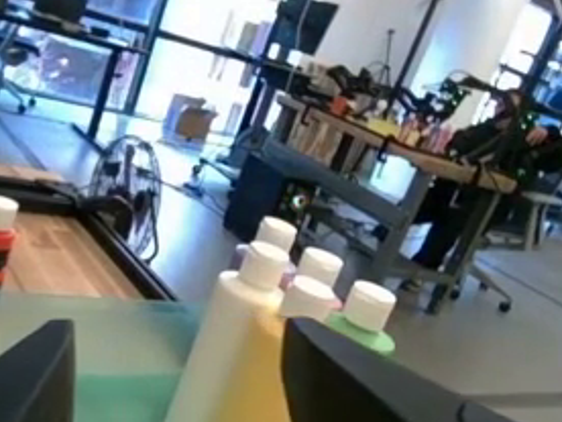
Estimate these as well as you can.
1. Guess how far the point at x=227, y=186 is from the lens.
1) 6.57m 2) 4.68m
2
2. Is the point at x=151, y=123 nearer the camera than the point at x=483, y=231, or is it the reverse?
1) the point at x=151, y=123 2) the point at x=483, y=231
2
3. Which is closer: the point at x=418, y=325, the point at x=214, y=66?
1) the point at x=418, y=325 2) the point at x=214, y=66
1
